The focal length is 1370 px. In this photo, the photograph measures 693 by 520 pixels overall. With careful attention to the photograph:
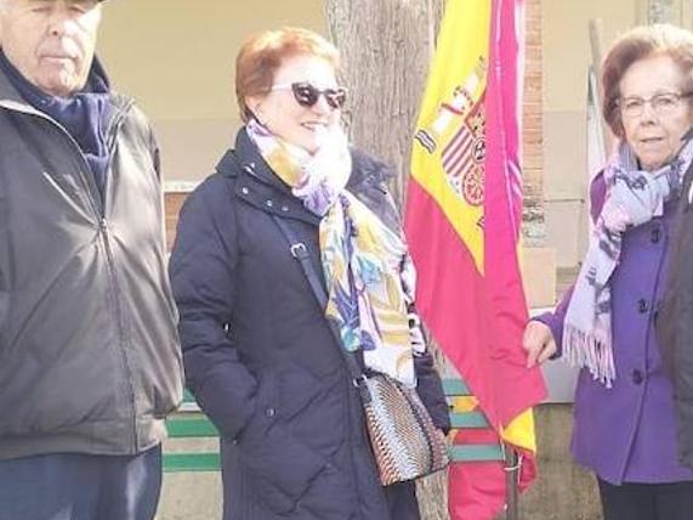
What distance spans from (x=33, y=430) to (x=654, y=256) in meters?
1.61

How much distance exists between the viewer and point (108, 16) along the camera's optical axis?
9.03 meters

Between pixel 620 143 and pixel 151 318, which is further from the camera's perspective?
pixel 620 143

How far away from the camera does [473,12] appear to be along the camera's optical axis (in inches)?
154

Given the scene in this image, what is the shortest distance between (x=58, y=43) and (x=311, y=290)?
825 millimetres

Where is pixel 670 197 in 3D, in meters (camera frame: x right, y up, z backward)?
(0.81, 0.16, -3.42)

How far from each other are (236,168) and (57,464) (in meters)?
0.87

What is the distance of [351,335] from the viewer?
327 cm

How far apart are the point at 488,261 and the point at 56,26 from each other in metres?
1.44

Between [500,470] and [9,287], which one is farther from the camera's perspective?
[500,470]

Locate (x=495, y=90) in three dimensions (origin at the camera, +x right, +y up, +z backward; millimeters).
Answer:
(421, 476, -3869)

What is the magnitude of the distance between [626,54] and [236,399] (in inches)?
52.6

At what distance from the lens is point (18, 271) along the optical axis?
2.80 metres

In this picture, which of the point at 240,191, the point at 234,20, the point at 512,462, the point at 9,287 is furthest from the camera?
the point at 234,20

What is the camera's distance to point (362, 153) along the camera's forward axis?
355 cm

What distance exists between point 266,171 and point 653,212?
0.97 metres

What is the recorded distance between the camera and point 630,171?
11.5ft

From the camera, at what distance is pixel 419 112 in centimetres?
418

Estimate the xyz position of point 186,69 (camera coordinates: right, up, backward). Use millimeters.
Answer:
(-1041, 1236, -9074)

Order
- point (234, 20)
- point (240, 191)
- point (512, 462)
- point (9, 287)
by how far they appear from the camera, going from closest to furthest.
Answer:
1. point (9, 287)
2. point (240, 191)
3. point (512, 462)
4. point (234, 20)

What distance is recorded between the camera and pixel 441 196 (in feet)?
12.7

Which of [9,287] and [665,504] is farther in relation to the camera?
[665,504]

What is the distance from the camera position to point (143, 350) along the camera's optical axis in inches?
115
